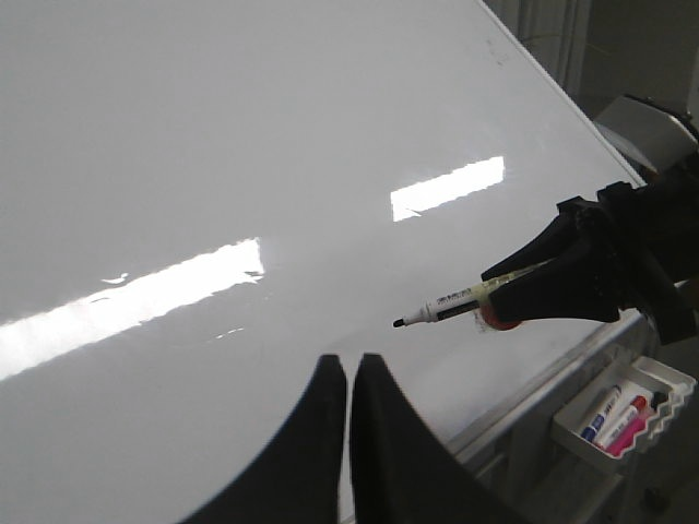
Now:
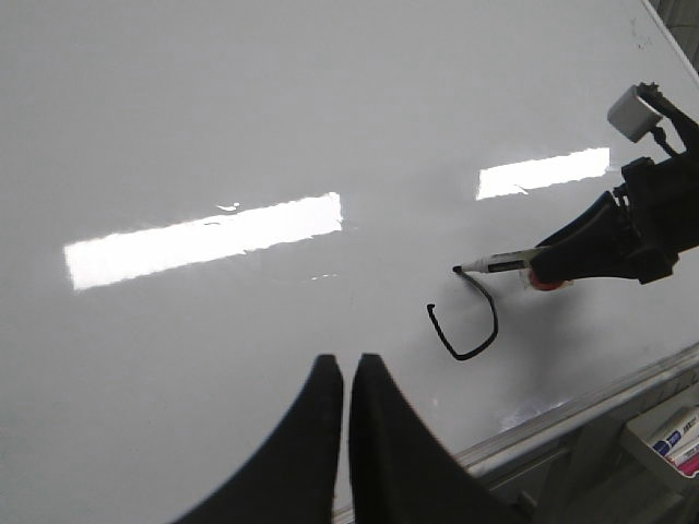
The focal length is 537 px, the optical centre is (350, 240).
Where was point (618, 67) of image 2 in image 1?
[486, 87]
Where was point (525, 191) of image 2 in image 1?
[418, 213]
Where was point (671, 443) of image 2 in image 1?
[596, 428]
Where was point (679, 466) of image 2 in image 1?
[607, 449]
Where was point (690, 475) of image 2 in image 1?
[618, 456]
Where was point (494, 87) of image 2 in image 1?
[375, 121]
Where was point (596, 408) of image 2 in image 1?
[516, 410]
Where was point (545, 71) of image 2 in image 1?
[420, 99]
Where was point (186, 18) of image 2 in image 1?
[47, 92]
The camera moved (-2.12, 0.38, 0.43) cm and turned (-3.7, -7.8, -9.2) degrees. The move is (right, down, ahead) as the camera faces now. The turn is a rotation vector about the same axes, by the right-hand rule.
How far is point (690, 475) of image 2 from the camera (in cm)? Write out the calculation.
In image 1: (618, 456)
Lens distortion: small
Corrected for the turn = (618, 456) rotated by (3.7, 7.8, 9.2) degrees = (669, 479)
Parallax in x = 669 - 690 = -21 px
Pixels from centre = 669 - 350 = 319 px
Depth = (focal length * move right - pixels from centre * move ahead) / parallax = (537 * (-2.12) - 319 * 0.43) / (-21) = (-1138.44 - 137.17) / (-21) = -1275.61 / (-21) = 60.7 cm
